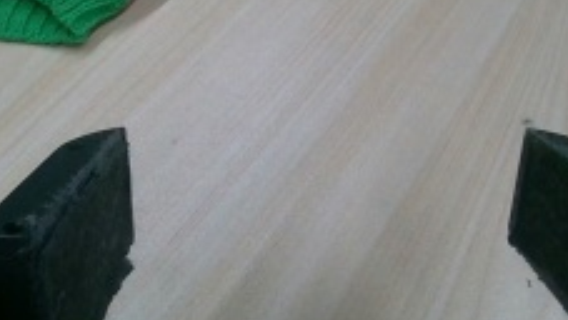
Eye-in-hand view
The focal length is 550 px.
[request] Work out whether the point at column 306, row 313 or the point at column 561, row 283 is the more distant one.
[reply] point at column 306, row 313
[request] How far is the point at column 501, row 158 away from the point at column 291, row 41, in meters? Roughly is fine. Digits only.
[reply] 0.08
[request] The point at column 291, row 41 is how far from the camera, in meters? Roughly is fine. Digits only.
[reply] 0.18
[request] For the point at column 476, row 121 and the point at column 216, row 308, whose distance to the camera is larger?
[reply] point at column 476, row 121
